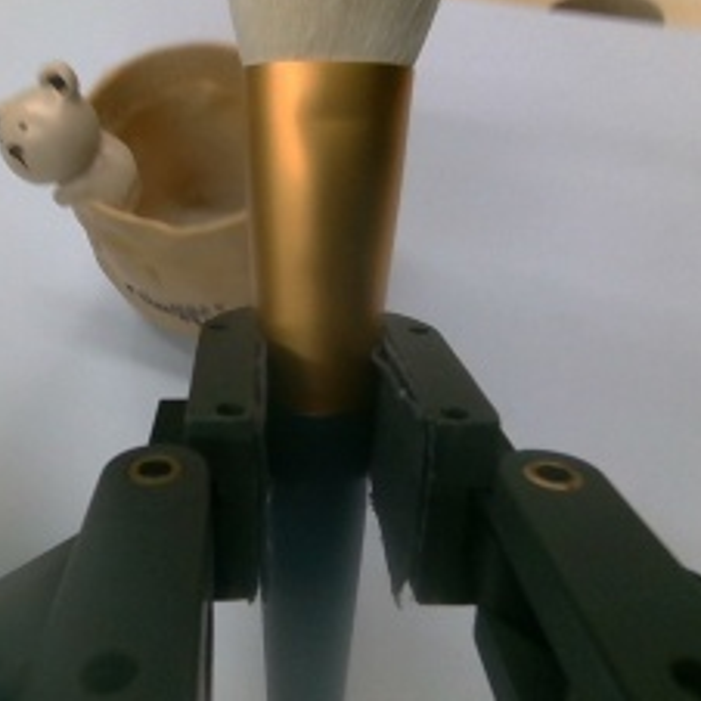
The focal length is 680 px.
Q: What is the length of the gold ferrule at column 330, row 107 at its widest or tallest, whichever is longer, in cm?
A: 4
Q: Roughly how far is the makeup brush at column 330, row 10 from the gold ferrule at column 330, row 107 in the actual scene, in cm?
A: 1
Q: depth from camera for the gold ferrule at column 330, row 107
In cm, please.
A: 7
